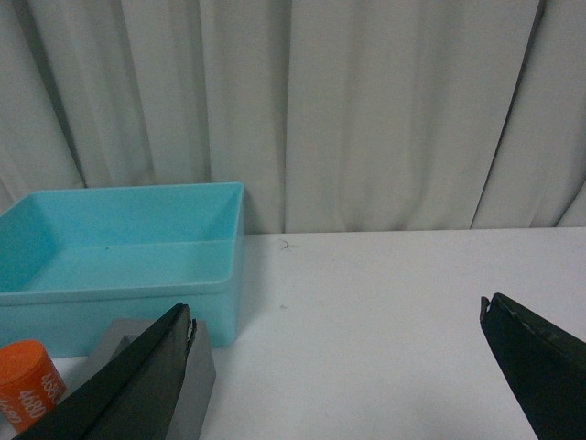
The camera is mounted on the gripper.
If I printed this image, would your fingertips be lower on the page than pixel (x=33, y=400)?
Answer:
No.
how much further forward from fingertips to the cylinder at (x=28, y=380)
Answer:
About 11.6 centimeters.
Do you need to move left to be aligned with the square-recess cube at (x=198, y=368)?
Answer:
yes
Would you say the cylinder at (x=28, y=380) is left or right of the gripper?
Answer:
Going by the photo, left.
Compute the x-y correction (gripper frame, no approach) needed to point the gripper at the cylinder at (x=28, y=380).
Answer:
It's 22.6 centimeters left and 19.0 centimeters down in the gripper's frame.
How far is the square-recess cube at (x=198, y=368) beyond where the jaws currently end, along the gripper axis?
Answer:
Approximately 14.2 centimeters.
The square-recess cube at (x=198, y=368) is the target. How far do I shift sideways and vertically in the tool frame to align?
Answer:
Go 9.4 centimeters left and 20.6 centimeters down.
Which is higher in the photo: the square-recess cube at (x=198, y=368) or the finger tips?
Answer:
The finger tips are higher in the photo.
